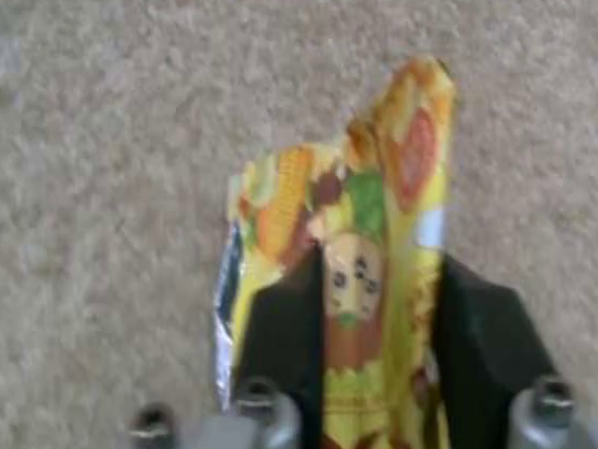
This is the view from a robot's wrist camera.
- Can you tell how far the yellow wrapper at (363, 332) is from the camera? Roughly is fine. Answer in a sentence.
- The z-distance from the camera to the yellow wrapper at (363, 332) is 13cm.
- Range to point (491, 345)? Roughly is fine. Answer in a sentence.
- The z-distance from the camera to point (491, 345) is 9cm.
- Guess how far point (466, 376) is from the lens. Roughly is fine. Answer in a sentence.
- From where the picture was taken, point (466, 376) is about 10cm away.
- Where along the depth axis is point (398, 187), counting from the camera? Roughly is fine. Answer in a sentence.
- The depth at point (398, 187) is 13cm.
